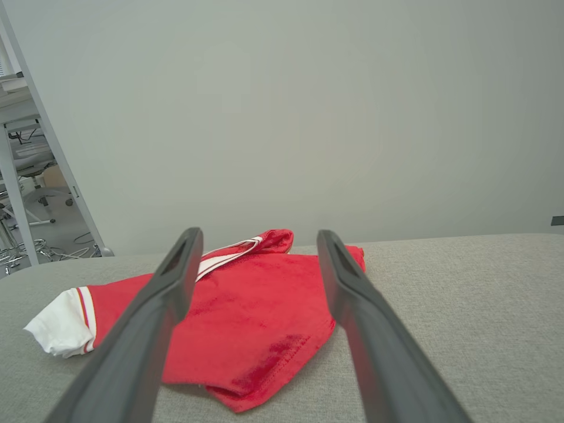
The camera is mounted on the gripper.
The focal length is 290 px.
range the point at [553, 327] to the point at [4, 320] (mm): 679
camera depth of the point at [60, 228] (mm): 1932
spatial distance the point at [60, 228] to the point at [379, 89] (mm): 2299
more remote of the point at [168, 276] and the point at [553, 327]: point at [553, 327]
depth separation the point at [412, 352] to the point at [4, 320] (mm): 315
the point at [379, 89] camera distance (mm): 560
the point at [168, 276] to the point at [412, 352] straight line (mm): 65
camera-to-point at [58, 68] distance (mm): 651
